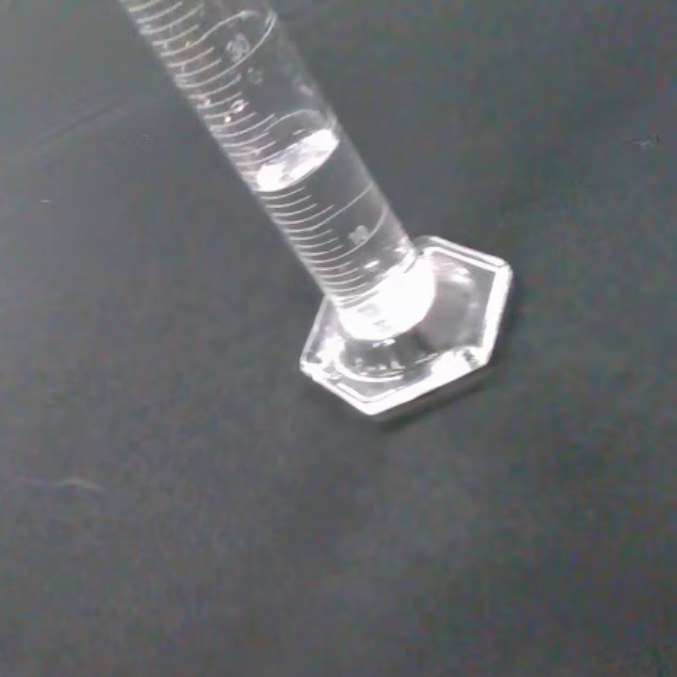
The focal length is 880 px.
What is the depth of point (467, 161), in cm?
28.7
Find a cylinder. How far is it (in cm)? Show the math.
Location: (227, 53)
Edge pixels: (240, 177), (334, 113)
Apparent size = √((334 − 240)² + (177 − 113)²) = 114 px
Actual size ≈ 2.6 cm
Depth = focal length × actual size ÷ apparent size = 880 × 2.6 ÷ 114 = 20.1 cm
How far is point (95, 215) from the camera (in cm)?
41.2
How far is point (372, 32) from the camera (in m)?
0.379
